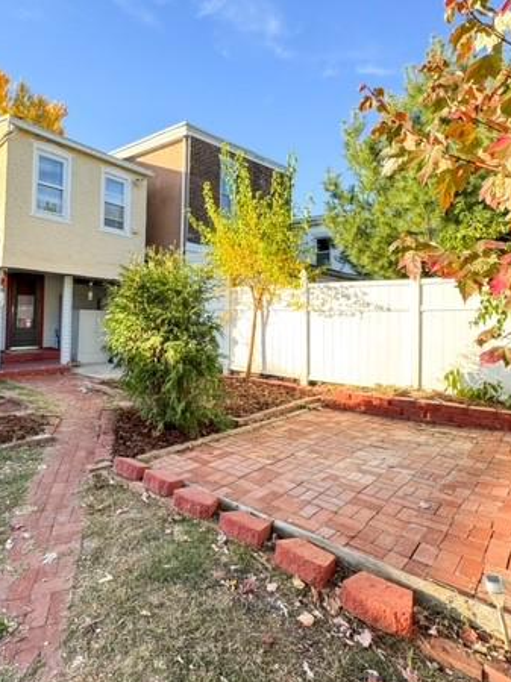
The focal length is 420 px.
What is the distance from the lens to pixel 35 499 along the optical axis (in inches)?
134

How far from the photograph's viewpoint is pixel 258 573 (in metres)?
2.53

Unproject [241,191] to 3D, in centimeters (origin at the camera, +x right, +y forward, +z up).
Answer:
(-29, 800, 294)

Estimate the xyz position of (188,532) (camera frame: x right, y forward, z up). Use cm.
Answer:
(-47, 291, -129)

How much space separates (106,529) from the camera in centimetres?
295

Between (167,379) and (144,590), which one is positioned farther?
(167,379)

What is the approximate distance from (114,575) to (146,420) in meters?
2.80

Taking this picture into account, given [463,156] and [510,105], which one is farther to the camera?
[463,156]

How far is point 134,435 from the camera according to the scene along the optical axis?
16.0 ft

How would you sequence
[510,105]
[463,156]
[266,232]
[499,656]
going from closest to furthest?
[510,105], [463,156], [499,656], [266,232]

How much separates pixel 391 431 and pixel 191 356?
2820mm

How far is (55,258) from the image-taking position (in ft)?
33.1

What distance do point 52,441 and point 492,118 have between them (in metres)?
5.06

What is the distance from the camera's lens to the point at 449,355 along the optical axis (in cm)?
685

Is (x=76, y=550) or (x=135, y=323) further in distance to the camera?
(x=135, y=323)

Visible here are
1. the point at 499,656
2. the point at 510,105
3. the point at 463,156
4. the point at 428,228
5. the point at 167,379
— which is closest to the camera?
the point at 510,105

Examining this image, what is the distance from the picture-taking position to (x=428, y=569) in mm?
2593

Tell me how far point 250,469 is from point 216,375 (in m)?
1.35

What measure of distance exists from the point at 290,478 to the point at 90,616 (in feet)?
6.67

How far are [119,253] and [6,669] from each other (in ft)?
36.2

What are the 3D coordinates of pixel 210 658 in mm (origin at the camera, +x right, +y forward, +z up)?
(-212, 1927, -1386)

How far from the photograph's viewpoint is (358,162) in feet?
34.3

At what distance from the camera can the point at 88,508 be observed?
327 cm
